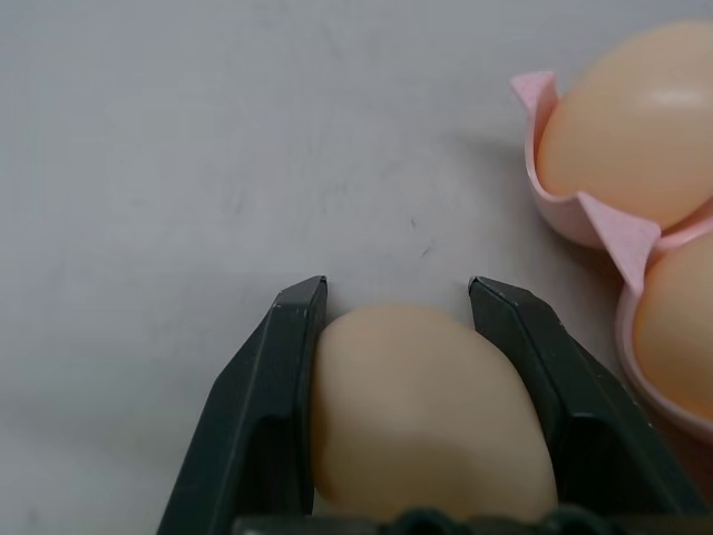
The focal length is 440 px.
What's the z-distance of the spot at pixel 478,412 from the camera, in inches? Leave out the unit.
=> 3
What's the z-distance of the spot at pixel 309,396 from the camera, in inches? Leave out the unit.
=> 3
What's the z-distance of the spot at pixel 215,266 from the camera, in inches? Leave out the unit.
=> 4
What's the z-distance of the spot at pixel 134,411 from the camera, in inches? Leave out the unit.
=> 3
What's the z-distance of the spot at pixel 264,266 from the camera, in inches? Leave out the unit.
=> 4
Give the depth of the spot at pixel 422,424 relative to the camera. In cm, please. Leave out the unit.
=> 7
